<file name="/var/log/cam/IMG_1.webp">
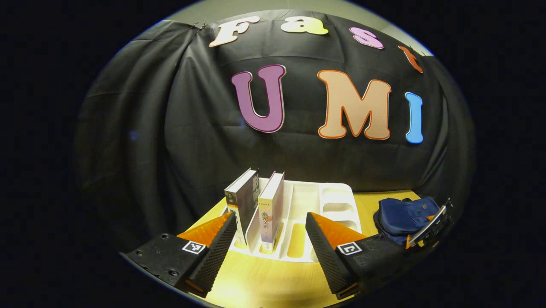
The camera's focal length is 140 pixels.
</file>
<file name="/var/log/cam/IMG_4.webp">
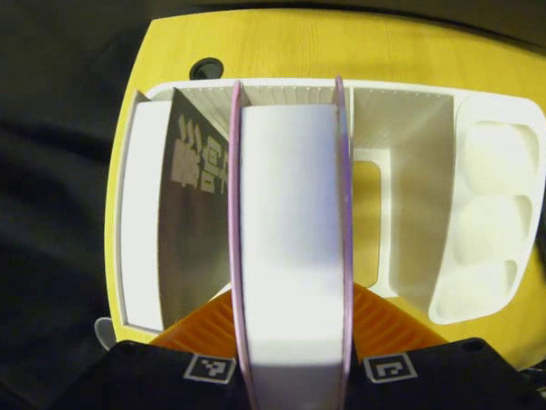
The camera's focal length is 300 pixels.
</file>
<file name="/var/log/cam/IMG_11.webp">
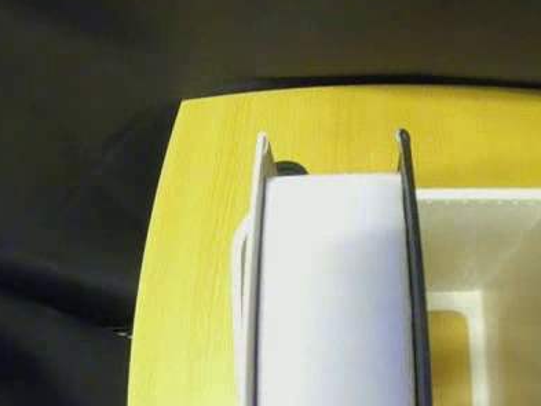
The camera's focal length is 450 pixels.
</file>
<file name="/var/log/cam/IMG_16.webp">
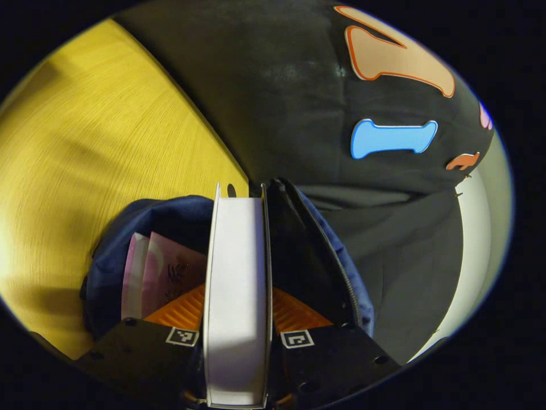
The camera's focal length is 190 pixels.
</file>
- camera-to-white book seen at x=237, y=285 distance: 96 mm.
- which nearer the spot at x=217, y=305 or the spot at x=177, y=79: The spot at x=217, y=305.
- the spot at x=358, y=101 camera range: 268 mm.
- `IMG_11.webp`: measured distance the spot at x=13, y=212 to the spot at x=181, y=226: 204 mm.
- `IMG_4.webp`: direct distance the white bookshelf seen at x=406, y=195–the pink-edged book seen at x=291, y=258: 271 mm.
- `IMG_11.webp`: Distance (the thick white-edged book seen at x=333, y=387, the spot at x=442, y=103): 429 mm.
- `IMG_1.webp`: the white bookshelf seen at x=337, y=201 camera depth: 316 mm.
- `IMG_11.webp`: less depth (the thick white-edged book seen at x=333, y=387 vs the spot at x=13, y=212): The thick white-edged book seen at x=333, y=387.
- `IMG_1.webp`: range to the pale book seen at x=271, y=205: 239 mm.
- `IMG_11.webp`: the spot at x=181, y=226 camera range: 429 mm.
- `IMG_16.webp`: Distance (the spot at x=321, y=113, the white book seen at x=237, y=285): 354 mm.
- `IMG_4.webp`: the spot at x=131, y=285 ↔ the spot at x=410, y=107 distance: 256 mm.
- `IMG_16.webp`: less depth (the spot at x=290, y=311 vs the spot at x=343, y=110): The spot at x=290, y=311.
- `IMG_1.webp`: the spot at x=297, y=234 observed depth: 385 mm.
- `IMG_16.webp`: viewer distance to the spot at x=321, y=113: 309 mm.
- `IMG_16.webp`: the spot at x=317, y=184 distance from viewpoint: 574 mm.
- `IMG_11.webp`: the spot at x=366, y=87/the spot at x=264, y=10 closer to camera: The spot at x=264, y=10.
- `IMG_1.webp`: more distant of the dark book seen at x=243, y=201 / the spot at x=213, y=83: The spot at x=213, y=83.
